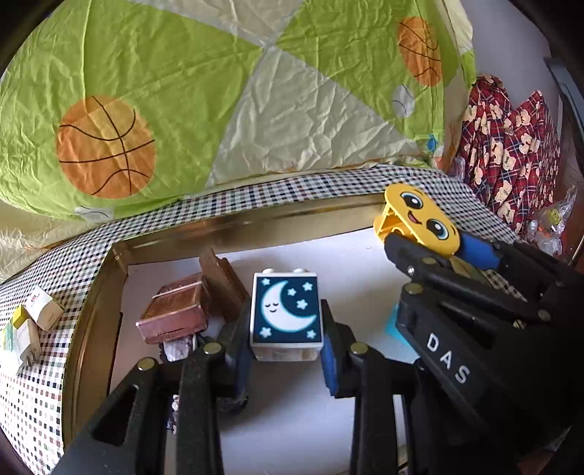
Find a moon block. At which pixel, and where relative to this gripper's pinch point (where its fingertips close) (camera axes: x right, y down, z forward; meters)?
(287, 310), offset (0.001, -0.008, -0.035)

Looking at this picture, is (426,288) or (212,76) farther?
(212,76)

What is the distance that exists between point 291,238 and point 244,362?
0.147 m

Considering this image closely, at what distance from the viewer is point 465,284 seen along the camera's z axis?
0.065 m

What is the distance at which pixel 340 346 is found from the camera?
0.079m

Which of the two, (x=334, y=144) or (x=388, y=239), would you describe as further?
(x=334, y=144)

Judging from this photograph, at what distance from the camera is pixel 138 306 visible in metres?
0.162

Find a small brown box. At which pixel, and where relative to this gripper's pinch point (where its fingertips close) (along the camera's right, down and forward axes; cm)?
[175, 310], offset (-6.1, -0.1, -2.1)

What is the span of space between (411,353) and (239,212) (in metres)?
0.174

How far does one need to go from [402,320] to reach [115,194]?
34.1 cm

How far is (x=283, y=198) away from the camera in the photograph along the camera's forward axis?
0.300 metres

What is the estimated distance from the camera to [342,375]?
68 millimetres

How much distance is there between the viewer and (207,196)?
1.052 ft

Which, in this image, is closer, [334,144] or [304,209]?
[304,209]

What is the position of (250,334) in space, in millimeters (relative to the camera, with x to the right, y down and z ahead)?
(-15, 36, 88)

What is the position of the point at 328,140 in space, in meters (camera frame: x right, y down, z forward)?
(0.066, -0.168, 0.309)

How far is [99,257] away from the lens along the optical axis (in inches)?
8.99

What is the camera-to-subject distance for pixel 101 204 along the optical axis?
0.240 metres

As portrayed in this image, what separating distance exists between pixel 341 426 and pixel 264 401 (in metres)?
0.049
